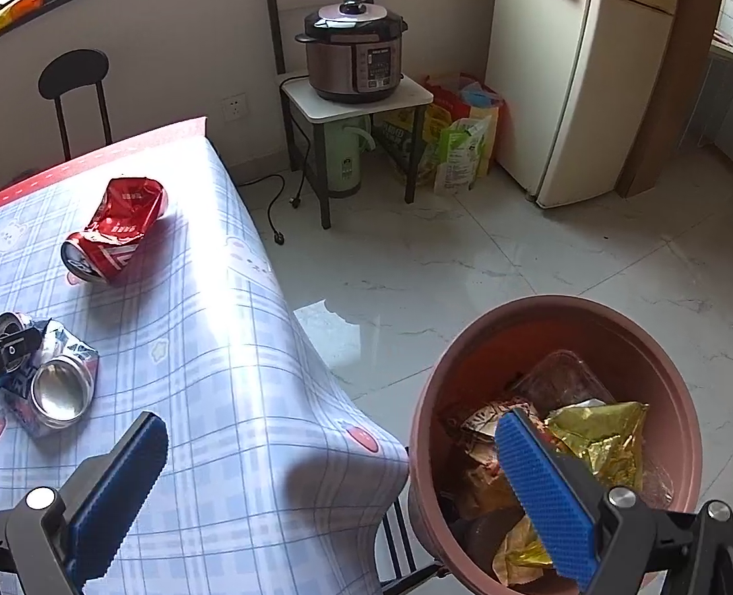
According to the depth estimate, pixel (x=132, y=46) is 35.8 inches from the camera.
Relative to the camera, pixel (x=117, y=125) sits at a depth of 42.7 inches.
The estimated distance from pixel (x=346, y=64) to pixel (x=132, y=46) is 26.6 inches.
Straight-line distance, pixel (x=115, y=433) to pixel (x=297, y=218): 47.9 inches.
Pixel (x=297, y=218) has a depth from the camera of 54.3 inches.
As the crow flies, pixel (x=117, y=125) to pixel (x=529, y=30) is 55.7 inches.
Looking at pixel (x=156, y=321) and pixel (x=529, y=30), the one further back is pixel (x=529, y=30).
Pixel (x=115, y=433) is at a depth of 8.7 inches.
